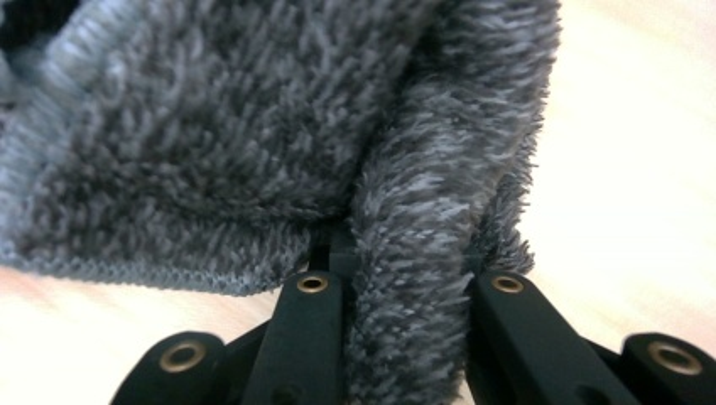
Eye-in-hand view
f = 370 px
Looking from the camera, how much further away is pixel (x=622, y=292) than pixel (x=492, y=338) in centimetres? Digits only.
9.2

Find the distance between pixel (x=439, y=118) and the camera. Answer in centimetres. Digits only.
7.4

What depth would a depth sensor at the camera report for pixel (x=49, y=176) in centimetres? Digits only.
6.4

